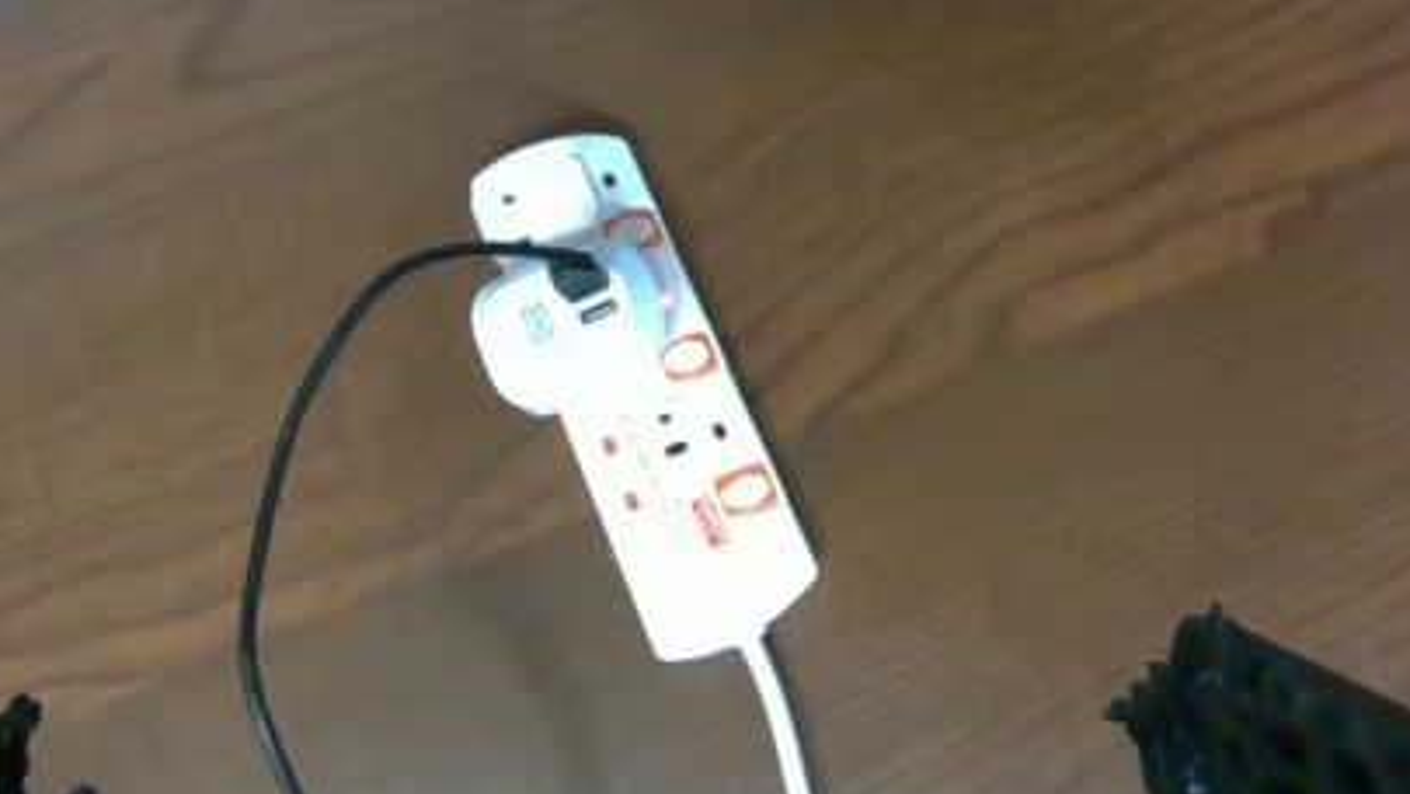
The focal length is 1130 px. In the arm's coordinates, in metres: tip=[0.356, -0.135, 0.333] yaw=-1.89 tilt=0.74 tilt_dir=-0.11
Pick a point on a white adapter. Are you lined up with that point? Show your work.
White adapter: at (604, 349)
Going straight down, the gripper lands at: (718, 694)
Error right in the image ≈ -0.034 m
Error up in the image ≈ 0.117 m
Image right, in the arm's axes = (cos(yaw), sin(yaw)) = (cos(-1.89), sin(-1.89)) = (-0.314, -0.949)
Image up, in the arm's axes = (-sin(yaw), cos(yaw)) = (0.949, -0.314)
Move = error right × image right + error up × image up = -0.034 × (-0.314, -0.949) + 0.117 × (0.949, -0.314) = (0.122, -0.004) m
Target = tip + move = (0.356, -0.135) + (0.122, -0.004) = (0.478, -0.139) m
Length of the move = √(0.122² + (-0.004)²) = 0.122 m
Lined up (within 0.02 m)? 0.122 ≥ 0.02, so no
